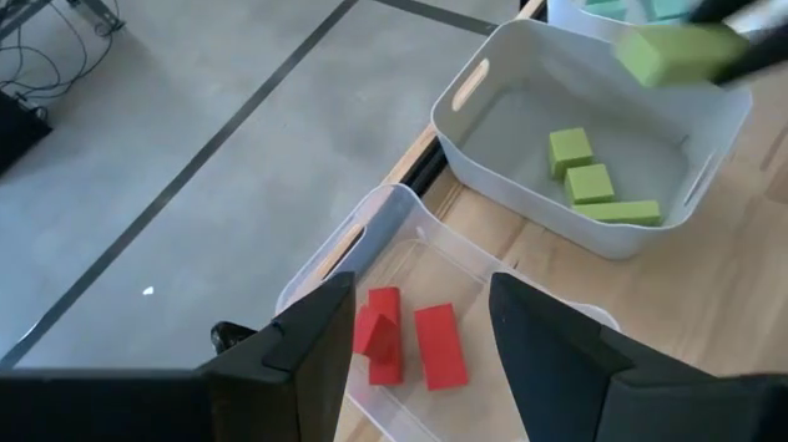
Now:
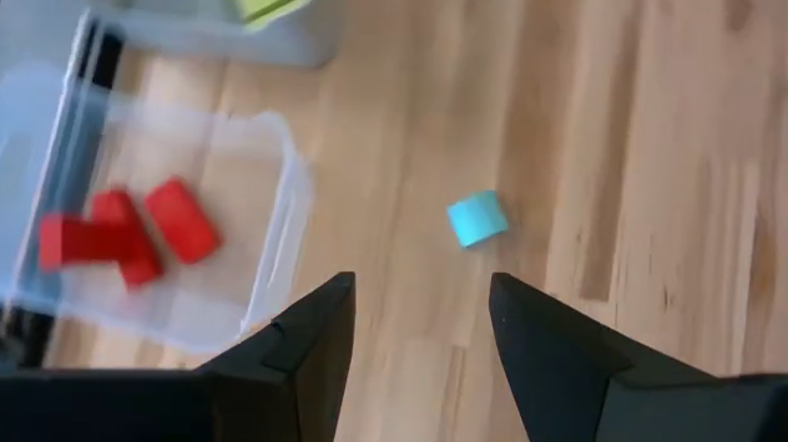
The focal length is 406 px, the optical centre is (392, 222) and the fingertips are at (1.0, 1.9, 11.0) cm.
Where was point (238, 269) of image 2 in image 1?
[471, 414]
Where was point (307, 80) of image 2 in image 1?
[600, 266]
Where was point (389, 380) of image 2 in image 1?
out of view
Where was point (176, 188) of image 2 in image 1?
[450, 316]
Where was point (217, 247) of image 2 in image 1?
[463, 384]
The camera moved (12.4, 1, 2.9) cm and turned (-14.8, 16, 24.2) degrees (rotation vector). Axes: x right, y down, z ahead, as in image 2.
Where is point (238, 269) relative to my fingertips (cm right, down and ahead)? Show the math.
Same point in image 1: (471, 414)
Lens distortion: small
Without the rotation = (471, 414) rotated by (14.8, -16, -24.2) degrees = (401, 275)
Disparity in x = 401 − 238 = 163 px
Pixels from centre = 401 − 392 = 9 px
Depth = (focal length × move right − pixels from centre × move ahead) ÷ disparity = (406 × 12.4 − 9 × 2.9) ÷ 163 = (5034.4 − 26.1) ÷ 163 = 5008.3 ÷ 163 = 30.7 cm
Right of the camera = (x − centre x) × depth ÷ focal length = (238 − 392) × 30.7 ÷ 406 = -11.6 cm
Down from the camera = (y − centre y) × depth ÷ focal length = (269 − 222) × 30.7 ÷ 406 = 3.6 cm
Offset = (right, down, depth) − fingertips = (-11.6, 3.6, 30.7) − (1.0, 1.9, 11.0) = (-12.6, 1.7, 19.7) cm
Would closing now pinch that exact spot? no
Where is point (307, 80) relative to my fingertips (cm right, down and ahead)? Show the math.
Same point in image 1: (600, 266)
Lens distortion: small
Without the rotation = (600, 266) rotated by (14.8, -16, -24.2) degrees = (457, 103)
Disparity in x = 457 − 307 = 150 px
Pixels from centre = 457 − 392 = 65 px
Depth = (focal length × move right − pixels from centre × move ahead) ÷ disparity = (406 × 12.4 − 65 × 2.9) ÷ 150 = (5034.4 − 188.5) ÷ 150 = 4845.9 ÷ 150 = 32.3 cm
Right of the camera ≈ -6.9 cm
Down from the camera ≈ -11.4 cm
Offset = (right, down, depth) − fingertips = (-6.9, -11.4, 32.3) − (1.0, 1.9, 11.0) = (-7.9, -13.3, 21.3) cm
Would closing now pinch that exact spot? no
